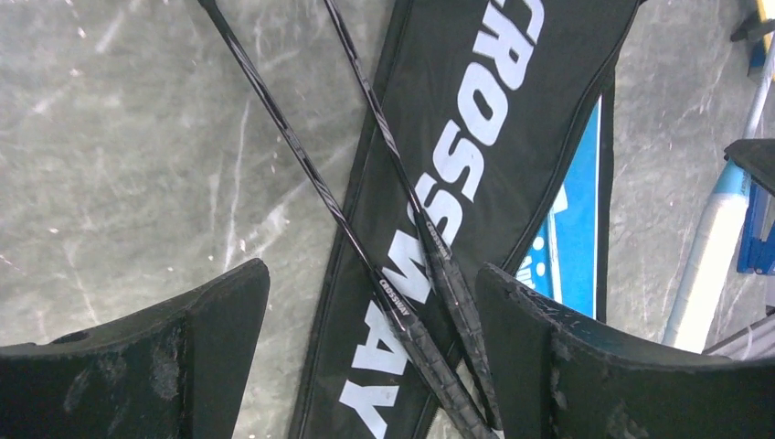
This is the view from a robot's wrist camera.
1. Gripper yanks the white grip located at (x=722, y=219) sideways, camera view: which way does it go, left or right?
left
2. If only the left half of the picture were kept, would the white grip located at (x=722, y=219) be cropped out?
yes
